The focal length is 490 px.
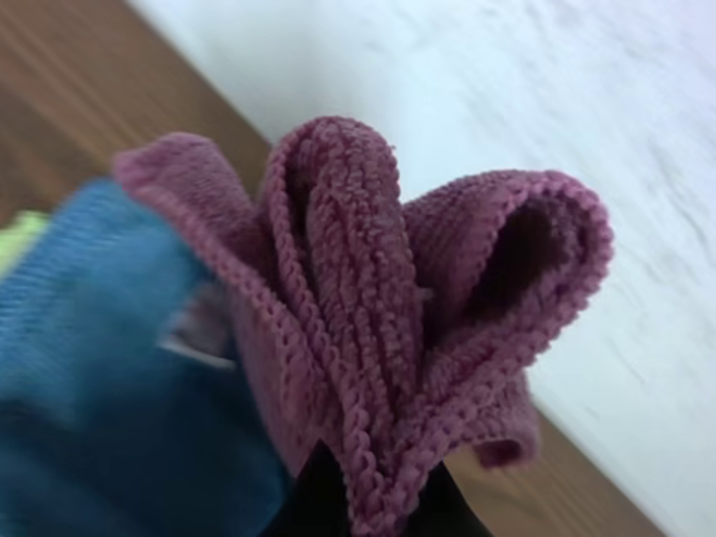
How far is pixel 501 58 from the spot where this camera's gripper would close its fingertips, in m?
0.195

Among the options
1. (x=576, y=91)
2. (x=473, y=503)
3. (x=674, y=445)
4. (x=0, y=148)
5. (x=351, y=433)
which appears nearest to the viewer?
(x=351, y=433)

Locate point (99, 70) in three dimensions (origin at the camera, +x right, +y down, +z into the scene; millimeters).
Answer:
(-121, -93, 227)

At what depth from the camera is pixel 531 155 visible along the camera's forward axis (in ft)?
0.819

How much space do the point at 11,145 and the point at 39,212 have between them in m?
0.030

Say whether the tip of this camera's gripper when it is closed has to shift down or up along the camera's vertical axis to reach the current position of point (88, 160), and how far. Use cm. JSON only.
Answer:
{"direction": "up", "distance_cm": 8.2}

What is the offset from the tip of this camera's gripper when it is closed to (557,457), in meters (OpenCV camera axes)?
(0.153, 0.111, 0.274)

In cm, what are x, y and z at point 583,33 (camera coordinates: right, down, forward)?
(9.7, -10.0, 20.4)

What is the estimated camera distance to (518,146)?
0.816 ft

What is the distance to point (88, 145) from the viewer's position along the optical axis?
0.216 m

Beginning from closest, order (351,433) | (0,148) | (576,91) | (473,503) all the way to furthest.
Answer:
(351,433) → (0,148) → (576,91) → (473,503)

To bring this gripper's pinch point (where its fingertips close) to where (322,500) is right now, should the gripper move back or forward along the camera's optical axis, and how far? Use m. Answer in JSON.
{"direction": "back", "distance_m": 0.031}

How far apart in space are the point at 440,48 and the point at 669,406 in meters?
0.297

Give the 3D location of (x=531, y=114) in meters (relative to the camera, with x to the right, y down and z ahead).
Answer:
(0.085, -0.075, 0.235)

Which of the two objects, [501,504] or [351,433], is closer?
[351,433]

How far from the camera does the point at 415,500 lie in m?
0.063

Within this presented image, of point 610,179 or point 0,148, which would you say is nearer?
point 0,148

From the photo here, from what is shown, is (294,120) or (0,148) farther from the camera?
(294,120)

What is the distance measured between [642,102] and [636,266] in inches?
3.88

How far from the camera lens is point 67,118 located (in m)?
0.213

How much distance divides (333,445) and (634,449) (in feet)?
1.327

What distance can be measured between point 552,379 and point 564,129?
20.4cm

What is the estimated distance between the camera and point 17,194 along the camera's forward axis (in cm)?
19.4

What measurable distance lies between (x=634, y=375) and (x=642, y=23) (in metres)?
0.236

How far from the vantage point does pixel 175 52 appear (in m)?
0.254

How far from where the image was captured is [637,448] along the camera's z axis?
386 mm

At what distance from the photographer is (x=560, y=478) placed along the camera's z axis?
0.365 metres
